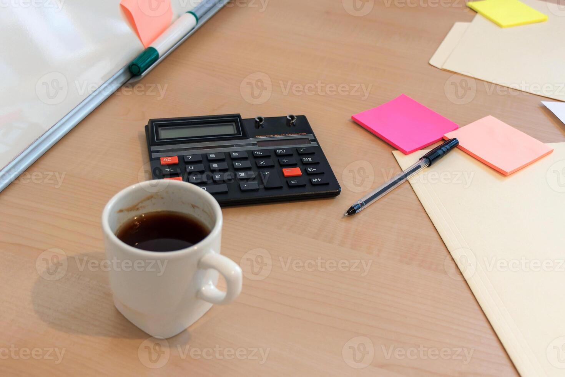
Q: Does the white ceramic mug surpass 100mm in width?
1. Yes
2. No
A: 2.
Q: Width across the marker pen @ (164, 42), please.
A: 16mm
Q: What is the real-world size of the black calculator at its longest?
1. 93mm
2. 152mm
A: 2.
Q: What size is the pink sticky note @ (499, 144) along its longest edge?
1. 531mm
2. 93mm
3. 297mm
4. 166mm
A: 2.
